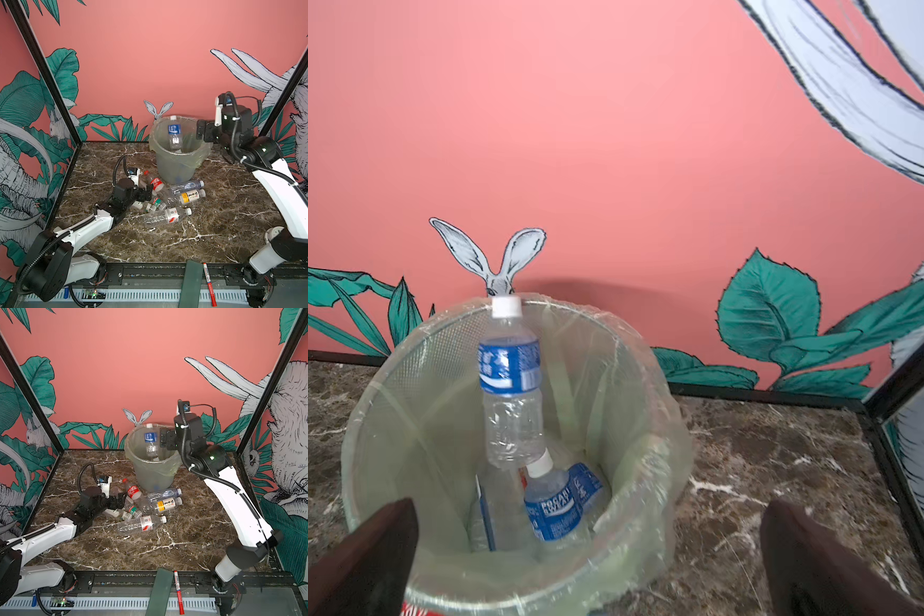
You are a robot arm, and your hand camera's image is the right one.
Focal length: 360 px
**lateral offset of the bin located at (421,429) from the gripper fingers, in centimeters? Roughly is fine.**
17cm to the left.

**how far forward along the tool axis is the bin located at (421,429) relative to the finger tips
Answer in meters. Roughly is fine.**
About 0.23m.

